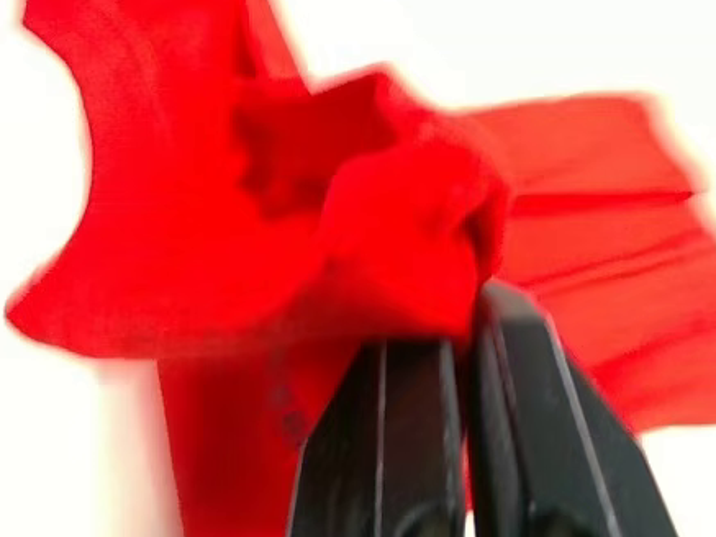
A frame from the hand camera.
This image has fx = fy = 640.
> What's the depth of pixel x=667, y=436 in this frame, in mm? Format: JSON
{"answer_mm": 214}
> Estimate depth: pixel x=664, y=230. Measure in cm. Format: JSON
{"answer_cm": 27.3}
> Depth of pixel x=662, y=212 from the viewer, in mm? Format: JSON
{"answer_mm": 278}
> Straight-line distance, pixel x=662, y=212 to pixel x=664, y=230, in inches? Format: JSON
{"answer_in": 0.4}
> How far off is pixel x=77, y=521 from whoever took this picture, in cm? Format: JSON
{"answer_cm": 20.4}
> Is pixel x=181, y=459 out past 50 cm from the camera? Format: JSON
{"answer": false}
